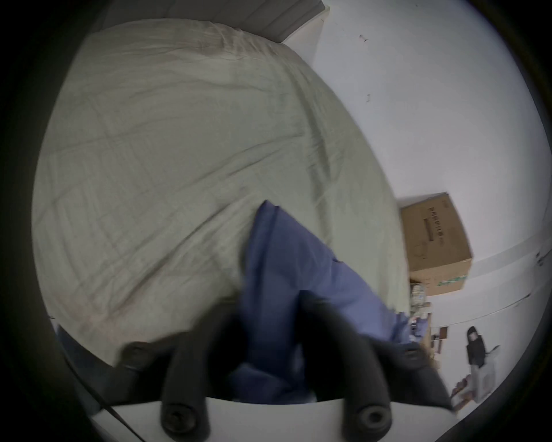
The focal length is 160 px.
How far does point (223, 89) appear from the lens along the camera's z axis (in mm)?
164

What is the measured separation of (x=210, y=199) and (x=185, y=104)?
0.113 metres

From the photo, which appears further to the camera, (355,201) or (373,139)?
(373,139)

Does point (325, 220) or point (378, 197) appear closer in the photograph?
point (325, 220)

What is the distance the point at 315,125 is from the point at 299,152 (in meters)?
0.151

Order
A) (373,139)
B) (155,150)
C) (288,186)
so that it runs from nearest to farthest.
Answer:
(155,150) → (288,186) → (373,139)

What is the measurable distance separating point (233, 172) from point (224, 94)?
0.124m

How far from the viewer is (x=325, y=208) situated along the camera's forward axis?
23.5cm

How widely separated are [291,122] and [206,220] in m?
0.233

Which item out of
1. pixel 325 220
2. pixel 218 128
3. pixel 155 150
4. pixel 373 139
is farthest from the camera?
pixel 373 139

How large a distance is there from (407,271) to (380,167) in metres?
0.743

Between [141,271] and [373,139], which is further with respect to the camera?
[373,139]

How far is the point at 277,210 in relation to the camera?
0.465 ft

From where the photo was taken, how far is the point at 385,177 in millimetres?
1023

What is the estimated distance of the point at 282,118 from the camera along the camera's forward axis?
0.234 meters

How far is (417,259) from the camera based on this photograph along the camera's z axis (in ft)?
2.536

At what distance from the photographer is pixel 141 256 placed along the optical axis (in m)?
0.079

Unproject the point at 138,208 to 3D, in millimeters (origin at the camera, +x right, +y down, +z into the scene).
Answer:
(-93, -9, 85)

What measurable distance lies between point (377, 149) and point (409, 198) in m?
0.521

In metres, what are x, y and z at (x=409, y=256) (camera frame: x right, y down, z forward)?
(0.891, 0.234, 0.833)

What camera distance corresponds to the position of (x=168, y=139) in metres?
0.108

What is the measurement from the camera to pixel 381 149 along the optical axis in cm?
90.2

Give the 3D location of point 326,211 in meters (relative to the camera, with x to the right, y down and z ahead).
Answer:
(0.076, -0.016, 0.237)
